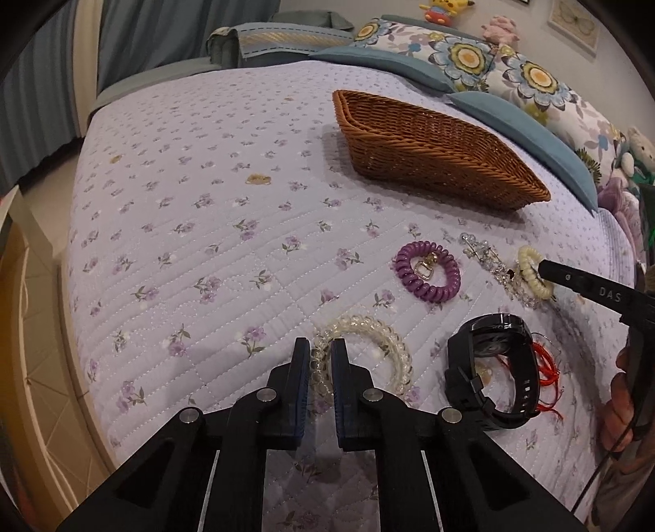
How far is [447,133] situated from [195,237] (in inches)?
15.26

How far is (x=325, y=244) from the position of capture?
17.1 centimetres

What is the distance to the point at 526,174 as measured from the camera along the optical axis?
0.251m

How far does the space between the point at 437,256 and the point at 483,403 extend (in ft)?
0.383

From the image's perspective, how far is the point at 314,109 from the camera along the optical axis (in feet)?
1.228

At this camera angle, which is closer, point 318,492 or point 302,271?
point 318,492

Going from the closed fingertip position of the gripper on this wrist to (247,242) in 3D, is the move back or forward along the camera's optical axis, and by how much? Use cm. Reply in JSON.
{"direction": "forward", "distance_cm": 3.1}

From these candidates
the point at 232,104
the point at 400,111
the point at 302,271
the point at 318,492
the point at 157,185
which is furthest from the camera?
the point at 232,104

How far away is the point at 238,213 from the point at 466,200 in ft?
0.841

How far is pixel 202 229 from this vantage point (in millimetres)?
162

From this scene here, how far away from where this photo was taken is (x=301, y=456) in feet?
0.303

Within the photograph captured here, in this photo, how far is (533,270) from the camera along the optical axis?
17.3 centimetres

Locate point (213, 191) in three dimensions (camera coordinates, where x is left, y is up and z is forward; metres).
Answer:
(0.092, 0.075, 0.190)

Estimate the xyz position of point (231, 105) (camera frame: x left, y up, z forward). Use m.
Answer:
(0.162, 0.313, 0.353)

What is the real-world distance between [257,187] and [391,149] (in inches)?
4.76

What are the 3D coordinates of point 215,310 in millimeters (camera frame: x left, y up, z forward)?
(58, -17, 129)

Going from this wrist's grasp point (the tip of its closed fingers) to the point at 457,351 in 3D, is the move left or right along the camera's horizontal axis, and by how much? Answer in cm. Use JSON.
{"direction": "right", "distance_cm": 7.3}

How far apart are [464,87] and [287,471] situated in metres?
1.214

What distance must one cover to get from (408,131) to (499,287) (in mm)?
273

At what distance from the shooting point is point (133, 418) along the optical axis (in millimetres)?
85

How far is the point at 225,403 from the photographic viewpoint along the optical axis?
0.102m

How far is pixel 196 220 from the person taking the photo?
16.7cm

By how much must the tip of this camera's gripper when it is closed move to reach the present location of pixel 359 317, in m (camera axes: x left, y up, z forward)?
(-0.021, 0.014, 0.009)

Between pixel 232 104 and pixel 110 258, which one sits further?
pixel 232 104

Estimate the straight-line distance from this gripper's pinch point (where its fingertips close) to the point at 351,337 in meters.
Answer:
0.017

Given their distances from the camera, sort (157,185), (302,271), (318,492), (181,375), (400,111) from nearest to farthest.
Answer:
(318,492) → (181,375) → (302,271) → (157,185) → (400,111)
